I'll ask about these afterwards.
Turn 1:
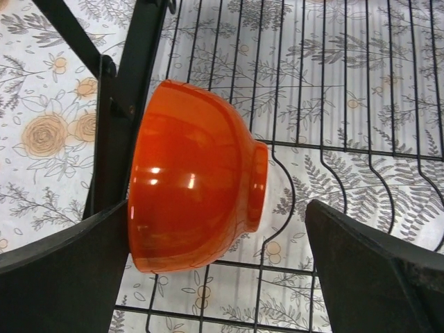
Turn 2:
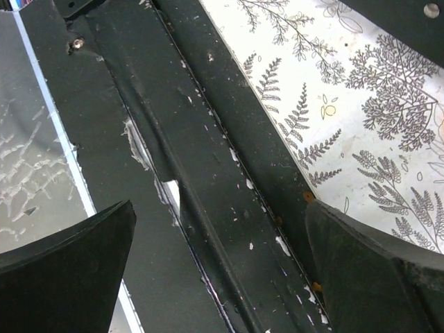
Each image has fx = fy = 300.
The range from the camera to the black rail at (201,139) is 0.231 m.
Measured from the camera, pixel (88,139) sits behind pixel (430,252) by 0.171 m.
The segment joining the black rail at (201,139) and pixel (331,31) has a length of 0.126 m.
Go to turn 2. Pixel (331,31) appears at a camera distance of 0.224 m.
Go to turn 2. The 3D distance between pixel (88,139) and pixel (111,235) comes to 0.158 m.
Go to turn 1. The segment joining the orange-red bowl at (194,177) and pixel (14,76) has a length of 0.247 m.
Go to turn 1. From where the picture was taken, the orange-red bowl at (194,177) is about 0.126 m away.
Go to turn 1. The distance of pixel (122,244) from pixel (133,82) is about 0.120 m.
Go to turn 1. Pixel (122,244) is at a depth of 0.131 m.
